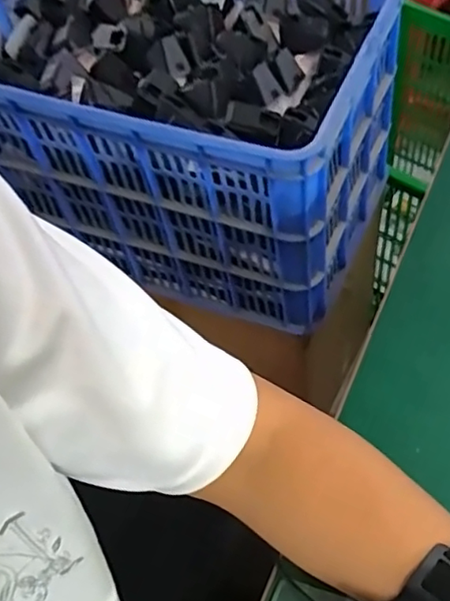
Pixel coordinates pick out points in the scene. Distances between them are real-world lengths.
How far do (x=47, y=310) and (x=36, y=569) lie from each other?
15.8 centimetres

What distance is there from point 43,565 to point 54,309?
0.159 metres

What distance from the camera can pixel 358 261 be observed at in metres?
1.322

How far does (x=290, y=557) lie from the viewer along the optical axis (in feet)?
1.173

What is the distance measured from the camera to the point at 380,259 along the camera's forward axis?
1.296 metres

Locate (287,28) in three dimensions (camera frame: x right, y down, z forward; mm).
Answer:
(100, -346, 945)

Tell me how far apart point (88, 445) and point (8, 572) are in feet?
0.296

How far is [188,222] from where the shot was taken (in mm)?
867

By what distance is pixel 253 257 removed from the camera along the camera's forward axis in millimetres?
854

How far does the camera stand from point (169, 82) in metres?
0.906

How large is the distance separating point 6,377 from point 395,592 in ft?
0.734

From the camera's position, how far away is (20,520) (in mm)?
309

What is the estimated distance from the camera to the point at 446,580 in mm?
275

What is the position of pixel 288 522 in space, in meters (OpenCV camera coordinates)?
(0.039, 0.137, 0.344)

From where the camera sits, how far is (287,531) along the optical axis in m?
0.348

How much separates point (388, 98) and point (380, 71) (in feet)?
0.294

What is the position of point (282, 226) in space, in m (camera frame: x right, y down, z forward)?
(0.076, -0.078, 0.776)

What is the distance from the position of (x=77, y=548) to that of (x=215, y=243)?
57.2 centimetres
